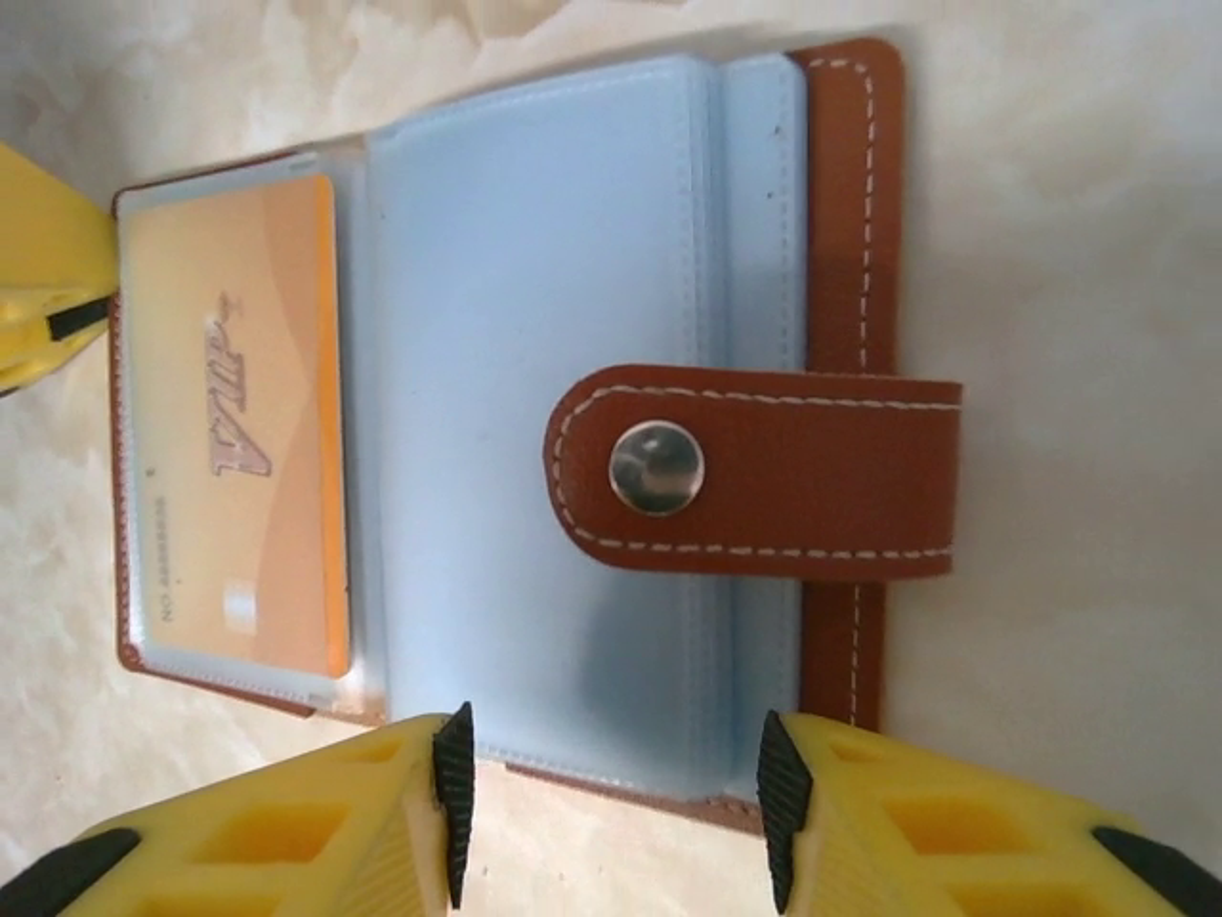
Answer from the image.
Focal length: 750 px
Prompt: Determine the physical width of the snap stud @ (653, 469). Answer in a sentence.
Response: The physical width of the snap stud @ (653, 469) comes out to 1.0 cm.

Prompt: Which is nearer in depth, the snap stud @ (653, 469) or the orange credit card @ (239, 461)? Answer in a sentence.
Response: Comparing the snap stud @ (653, 469) with the orange credit card @ (239, 461), the nearer to the camera is the snap stud.

